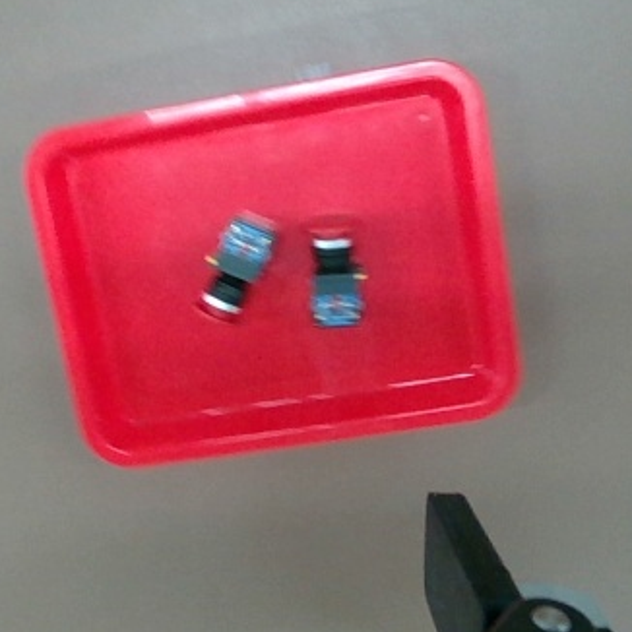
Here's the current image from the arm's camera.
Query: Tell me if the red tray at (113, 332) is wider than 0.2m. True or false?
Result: true
